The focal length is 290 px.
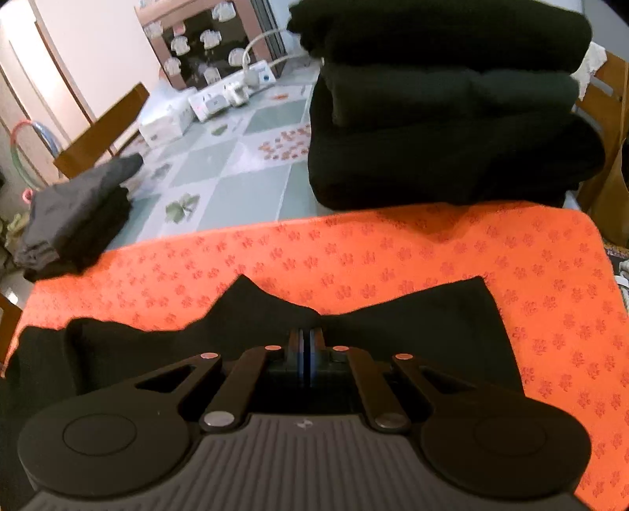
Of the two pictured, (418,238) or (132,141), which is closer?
(418,238)

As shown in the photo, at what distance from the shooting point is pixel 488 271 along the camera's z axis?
0.594 feet

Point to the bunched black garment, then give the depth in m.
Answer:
(413, 326), 0.164 m

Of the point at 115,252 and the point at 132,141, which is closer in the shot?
the point at 115,252

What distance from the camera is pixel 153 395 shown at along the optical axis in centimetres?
6.1

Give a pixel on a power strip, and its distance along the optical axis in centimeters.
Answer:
(220, 98), 48.7 centimeters

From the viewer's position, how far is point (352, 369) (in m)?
0.083

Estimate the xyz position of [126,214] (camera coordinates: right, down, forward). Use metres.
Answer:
(-0.269, -0.080, 0.373)

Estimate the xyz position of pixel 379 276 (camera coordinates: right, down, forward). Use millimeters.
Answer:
(51, 7, 205)

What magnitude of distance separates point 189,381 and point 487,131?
20.4 centimetres

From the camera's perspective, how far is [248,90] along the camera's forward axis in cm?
50.7

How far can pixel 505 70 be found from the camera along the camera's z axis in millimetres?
132

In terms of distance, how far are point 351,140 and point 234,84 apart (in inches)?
17.06

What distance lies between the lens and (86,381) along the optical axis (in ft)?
0.637

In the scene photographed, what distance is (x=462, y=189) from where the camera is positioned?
0.183 metres

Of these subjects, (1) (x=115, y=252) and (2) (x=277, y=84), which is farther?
(2) (x=277, y=84)

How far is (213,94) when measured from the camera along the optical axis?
493 millimetres

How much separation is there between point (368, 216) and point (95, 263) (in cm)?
35.1

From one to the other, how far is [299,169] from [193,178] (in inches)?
6.46
